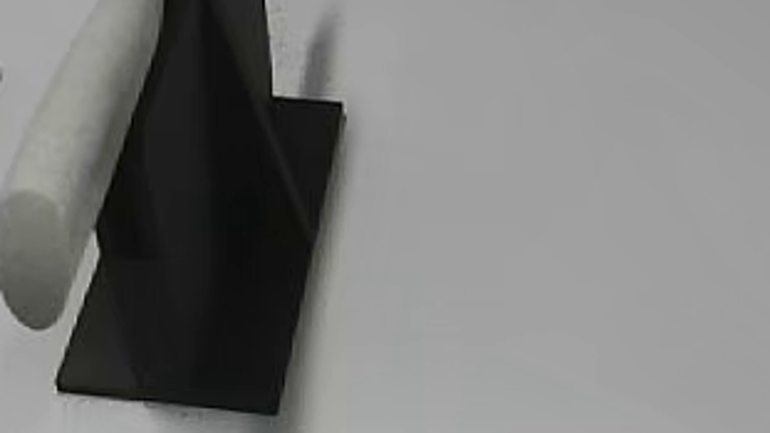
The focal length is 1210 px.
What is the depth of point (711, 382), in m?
0.415
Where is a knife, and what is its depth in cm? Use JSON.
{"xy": [68, 157], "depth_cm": 27.9}
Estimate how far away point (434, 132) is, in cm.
49.2
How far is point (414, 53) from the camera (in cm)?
52.2
